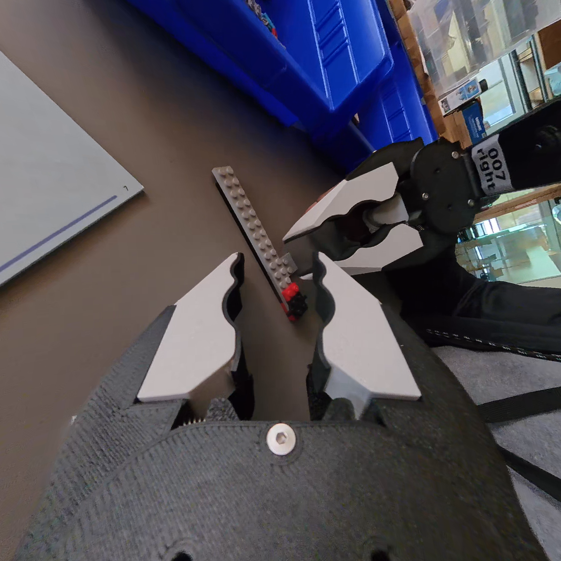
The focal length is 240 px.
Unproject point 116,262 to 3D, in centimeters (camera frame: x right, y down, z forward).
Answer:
(-7.5, -0.8, 10.8)

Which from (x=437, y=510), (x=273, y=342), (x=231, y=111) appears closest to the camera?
(x=437, y=510)

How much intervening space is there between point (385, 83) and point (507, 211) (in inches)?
243.34

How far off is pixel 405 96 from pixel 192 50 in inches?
15.28

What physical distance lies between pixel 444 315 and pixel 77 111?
438 mm

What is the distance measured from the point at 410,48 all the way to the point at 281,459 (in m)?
1.669

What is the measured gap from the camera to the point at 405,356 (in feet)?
0.239

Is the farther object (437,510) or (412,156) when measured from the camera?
(412,156)

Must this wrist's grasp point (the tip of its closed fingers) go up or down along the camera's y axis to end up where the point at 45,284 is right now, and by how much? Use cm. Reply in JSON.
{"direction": "down", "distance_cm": 1.8}

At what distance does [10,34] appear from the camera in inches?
3.96

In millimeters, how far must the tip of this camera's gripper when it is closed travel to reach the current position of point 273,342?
61

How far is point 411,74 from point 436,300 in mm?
383

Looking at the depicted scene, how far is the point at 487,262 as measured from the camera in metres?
4.836

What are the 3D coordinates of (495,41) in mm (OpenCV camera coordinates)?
(960, -1070, 1052)

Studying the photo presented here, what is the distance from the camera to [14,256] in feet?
0.276

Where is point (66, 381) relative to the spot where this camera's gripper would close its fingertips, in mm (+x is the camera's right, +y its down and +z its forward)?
(-79, 53, -66)

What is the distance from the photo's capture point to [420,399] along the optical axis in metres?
0.062

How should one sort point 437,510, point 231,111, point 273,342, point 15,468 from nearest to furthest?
point 437,510, point 15,468, point 273,342, point 231,111

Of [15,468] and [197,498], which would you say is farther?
[15,468]

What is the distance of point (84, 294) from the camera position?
0.317 feet

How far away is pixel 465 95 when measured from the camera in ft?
3.662

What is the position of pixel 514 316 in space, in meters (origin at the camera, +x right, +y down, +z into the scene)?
(0.298, 0.045, 0.300)

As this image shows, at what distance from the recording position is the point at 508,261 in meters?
4.616

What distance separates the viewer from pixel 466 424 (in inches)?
2.21

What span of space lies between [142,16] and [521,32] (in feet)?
5.506

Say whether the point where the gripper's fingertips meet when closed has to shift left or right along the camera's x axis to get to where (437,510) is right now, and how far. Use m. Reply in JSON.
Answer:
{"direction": "right", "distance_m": 0.027}

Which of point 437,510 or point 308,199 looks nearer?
point 437,510
